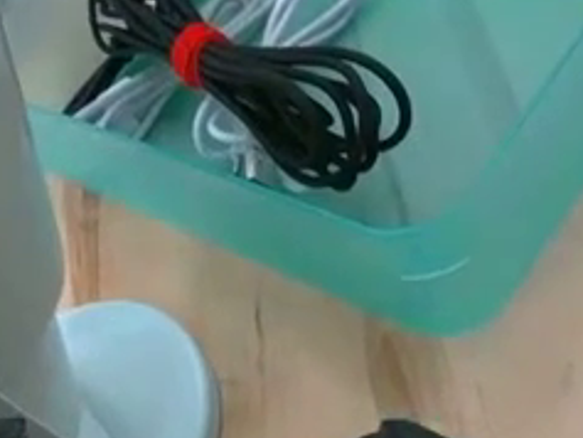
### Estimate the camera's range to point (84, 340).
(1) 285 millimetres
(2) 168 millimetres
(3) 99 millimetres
1

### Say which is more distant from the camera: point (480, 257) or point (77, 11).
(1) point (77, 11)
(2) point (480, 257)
1

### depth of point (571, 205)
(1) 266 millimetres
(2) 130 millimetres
1

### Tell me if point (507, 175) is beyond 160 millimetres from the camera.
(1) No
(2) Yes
2

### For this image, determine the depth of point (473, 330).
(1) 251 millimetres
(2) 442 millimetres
1

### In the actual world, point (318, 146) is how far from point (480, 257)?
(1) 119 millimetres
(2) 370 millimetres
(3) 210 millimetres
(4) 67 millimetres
4

